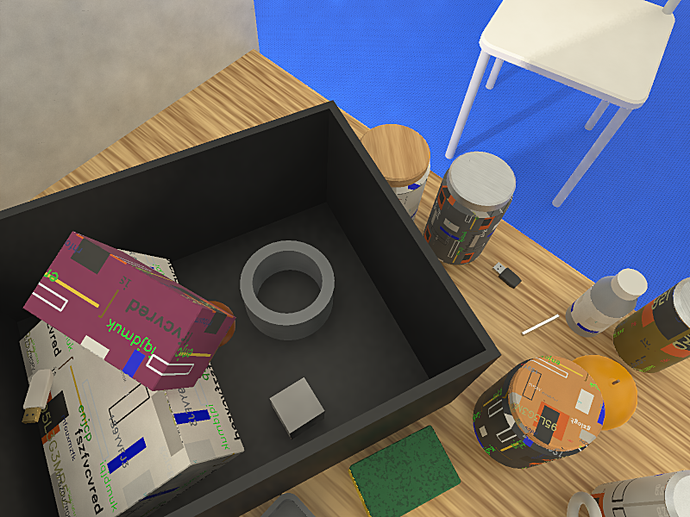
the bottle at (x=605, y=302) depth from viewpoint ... 53 centimeters
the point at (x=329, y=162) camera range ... 58 centimeters
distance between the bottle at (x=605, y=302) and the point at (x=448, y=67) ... 159 centimeters
